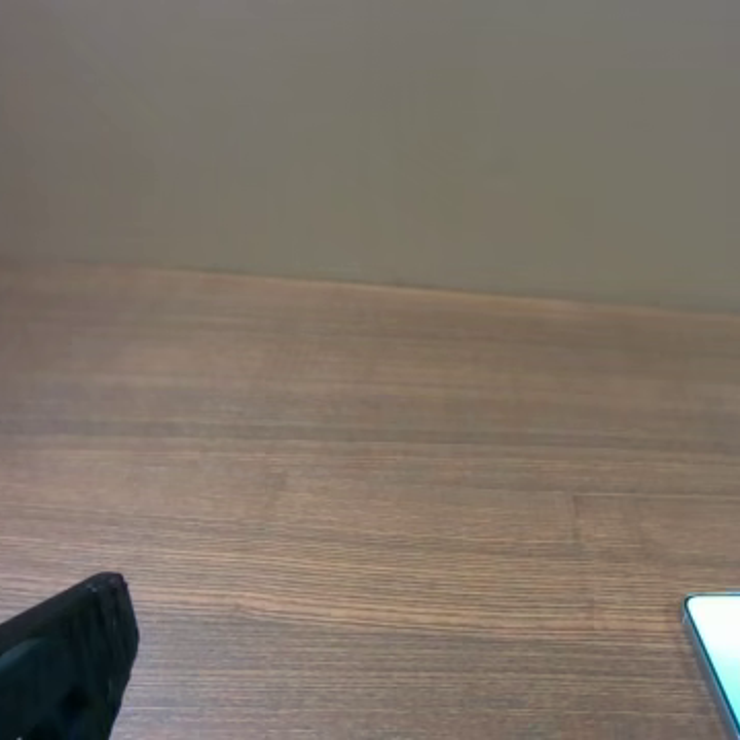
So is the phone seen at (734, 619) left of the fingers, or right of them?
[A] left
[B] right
[B] right
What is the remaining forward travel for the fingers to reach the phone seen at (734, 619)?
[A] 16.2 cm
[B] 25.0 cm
[A] 16.2 cm
